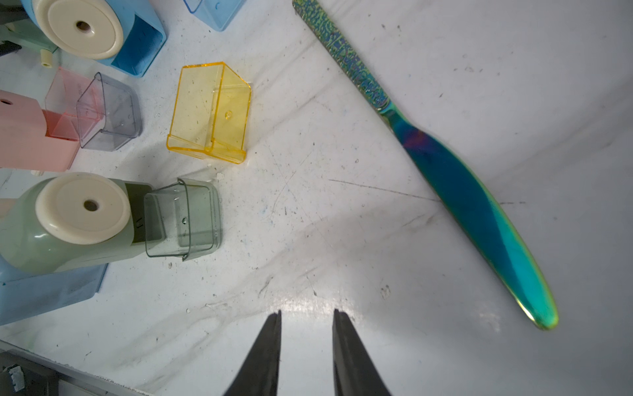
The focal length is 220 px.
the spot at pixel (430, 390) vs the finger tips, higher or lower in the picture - Lower
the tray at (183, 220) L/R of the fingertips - Left
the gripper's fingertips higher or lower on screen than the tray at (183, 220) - Lower
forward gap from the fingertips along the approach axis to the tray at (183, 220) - 8.3 cm
